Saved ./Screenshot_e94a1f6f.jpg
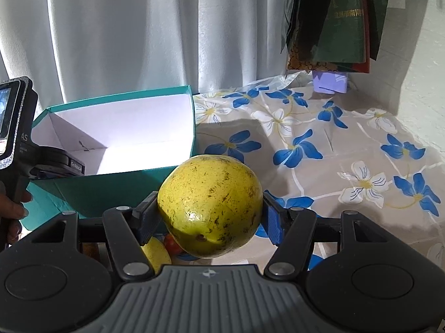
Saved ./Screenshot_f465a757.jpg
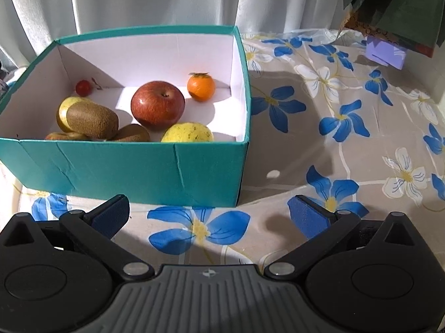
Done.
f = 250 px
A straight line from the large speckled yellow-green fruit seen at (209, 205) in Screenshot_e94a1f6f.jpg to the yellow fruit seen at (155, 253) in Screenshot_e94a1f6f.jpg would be 6.2 inches long.
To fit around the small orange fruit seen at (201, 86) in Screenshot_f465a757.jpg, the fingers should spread 1.7 inches.
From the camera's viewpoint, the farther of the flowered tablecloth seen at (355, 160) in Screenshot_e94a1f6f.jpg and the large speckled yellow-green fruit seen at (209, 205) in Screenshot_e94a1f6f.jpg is the flowered tablecloth.
